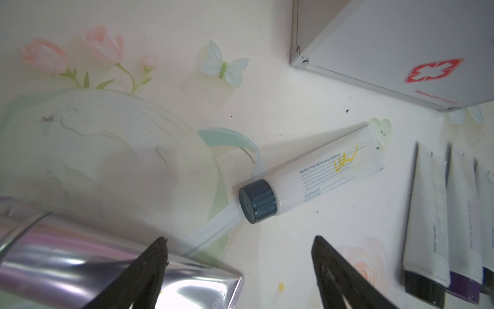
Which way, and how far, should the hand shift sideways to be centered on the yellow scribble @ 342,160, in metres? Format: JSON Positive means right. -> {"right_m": 0.094}
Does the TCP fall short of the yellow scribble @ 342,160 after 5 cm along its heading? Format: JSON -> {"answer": true}
